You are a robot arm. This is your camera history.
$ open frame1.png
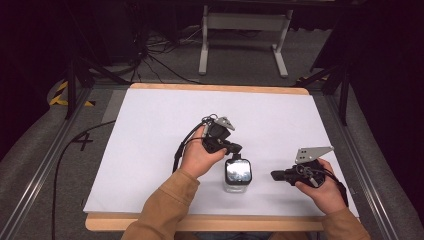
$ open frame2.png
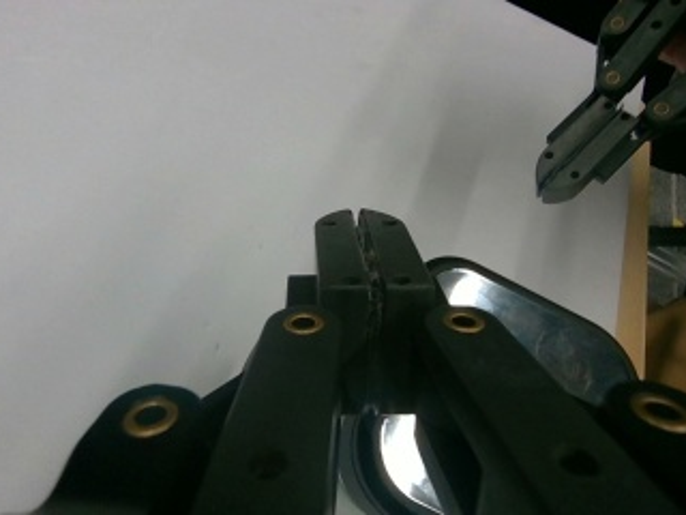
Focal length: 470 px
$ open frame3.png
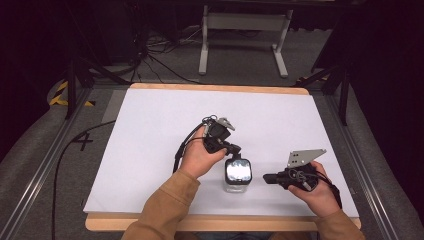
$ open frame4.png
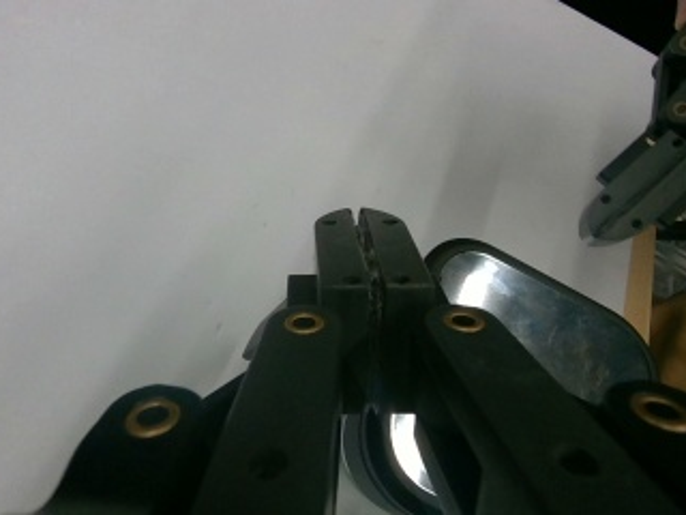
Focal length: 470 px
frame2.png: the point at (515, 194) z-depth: 286 mm.
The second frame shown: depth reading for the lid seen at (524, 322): 131 mm.
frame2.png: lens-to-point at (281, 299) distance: 212 mm.
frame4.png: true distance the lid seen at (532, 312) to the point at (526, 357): 54 mm.
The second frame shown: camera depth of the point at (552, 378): 64 mm.
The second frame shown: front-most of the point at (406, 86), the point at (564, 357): The point at (564, 357).
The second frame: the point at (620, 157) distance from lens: 183 mm.
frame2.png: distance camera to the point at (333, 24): 316 mm.
